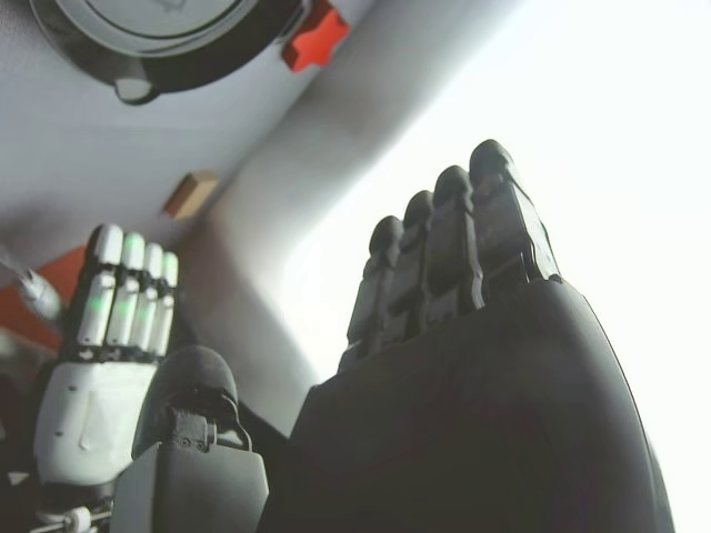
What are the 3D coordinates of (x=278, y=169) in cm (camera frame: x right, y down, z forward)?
(-12.2, -13.7, 43.8)

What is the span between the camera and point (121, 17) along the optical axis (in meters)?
0.191

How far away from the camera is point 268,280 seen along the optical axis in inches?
19.89

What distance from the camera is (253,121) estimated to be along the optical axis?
0.373 metres

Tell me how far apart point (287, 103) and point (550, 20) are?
10.21 inches

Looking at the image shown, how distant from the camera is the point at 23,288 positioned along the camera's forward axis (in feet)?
0.787

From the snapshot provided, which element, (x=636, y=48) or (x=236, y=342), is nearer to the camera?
(x=636, y=48)

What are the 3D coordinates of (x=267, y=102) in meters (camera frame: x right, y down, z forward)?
(-0.112, -0.179, 0.361)

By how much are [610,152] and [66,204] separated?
46.8cm

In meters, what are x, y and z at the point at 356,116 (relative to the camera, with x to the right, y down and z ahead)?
(-0.026, -0.179, 0.390)

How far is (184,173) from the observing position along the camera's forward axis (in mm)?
368

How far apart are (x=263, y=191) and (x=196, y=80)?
21.2 centimetres

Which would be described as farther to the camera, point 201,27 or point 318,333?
point 318,333

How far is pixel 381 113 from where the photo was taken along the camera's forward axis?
0.383 metres

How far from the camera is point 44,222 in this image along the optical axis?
0.288 meters

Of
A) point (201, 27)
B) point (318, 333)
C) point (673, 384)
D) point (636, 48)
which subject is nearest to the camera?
point (201, 27)

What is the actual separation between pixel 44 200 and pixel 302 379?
1.236 ft

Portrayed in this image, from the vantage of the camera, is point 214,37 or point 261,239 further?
point 261,239

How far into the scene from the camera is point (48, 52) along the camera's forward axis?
0.182 meters

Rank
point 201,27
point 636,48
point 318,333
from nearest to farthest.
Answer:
1. point 201,27
2. point 636,48
3. point 318,333

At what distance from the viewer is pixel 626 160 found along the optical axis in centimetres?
33.3

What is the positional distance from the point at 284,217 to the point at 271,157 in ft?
0.236

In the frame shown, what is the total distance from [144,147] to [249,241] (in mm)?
202
